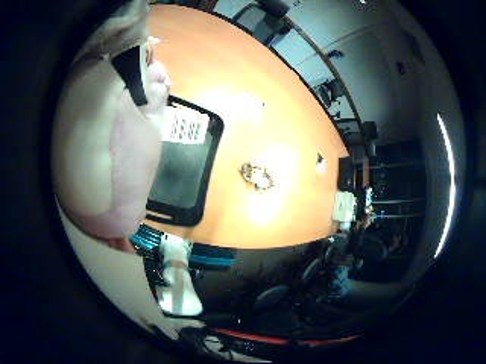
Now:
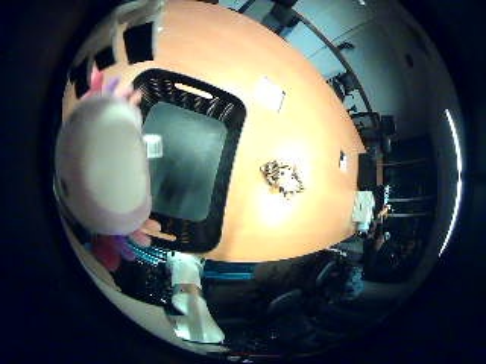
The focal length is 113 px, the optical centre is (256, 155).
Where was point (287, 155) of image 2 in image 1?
[264, 157]
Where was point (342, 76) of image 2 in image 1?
[330, 83]
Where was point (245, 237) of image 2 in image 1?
[225, 224]
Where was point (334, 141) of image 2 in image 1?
[312, 146]
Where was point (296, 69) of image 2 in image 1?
[279, 79]
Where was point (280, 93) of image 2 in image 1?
[259, 104]
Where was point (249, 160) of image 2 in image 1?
[228, 161]
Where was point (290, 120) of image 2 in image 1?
[267, 128]
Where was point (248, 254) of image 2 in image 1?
[228, 239]
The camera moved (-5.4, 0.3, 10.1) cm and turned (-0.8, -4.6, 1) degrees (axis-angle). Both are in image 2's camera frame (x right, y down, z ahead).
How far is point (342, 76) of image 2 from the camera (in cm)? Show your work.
Match in image 1: (330, 83)
Lens distortion: too large to triangulate
Estimated depth ≈ 174.6 cm
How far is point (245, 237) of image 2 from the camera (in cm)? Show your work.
Match in image 1: (225, 224)
Lens distortion: too large to triangulate
Estimated depth ≈ 35.3 cm
